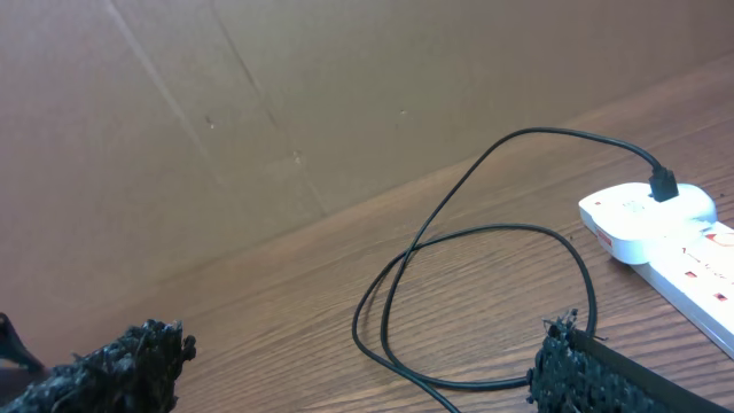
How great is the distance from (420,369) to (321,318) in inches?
5.92

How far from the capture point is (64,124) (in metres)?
0.622

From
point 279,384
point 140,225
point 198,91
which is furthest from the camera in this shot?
point 140,225

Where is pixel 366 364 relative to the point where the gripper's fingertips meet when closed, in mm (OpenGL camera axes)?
(3, -111, -245)

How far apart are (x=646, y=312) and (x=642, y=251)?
0.044 meters

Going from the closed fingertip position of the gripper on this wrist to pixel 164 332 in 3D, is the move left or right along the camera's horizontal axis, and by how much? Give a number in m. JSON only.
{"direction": "left", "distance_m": 0.047}

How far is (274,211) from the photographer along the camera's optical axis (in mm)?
676

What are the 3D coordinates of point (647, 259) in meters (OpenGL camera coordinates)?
(0.206, -0.040, -0.268)

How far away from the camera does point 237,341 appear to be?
0.460 m

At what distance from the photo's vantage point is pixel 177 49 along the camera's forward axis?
56.4cm

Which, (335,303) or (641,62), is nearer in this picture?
(335,303)

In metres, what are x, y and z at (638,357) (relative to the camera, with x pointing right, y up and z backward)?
(0.181, -0.101, -0.243)

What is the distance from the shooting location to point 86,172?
2.160 ft

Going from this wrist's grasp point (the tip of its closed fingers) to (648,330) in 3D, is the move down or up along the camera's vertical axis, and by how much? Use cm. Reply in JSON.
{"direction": "down", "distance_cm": 5.2}

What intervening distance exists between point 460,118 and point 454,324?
0.360 m

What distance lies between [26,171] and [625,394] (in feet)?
2.912

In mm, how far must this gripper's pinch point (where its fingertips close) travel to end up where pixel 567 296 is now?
274

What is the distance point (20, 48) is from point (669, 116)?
36.73 inches

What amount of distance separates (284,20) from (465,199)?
0.365 metres

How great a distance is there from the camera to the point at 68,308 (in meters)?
0.799

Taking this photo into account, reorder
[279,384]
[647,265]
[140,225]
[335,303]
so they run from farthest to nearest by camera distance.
[140,225]
[335,303]
[279,384]
[647,265]

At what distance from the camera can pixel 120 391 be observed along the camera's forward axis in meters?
0.072

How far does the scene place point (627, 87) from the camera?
0.559m

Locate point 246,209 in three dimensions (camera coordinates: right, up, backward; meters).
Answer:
(-0.214, -0.008, -0.676)

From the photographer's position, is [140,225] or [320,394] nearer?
[320,394]

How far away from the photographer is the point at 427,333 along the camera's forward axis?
1.113 feet

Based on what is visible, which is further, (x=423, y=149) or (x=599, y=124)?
(x=423, y=149)
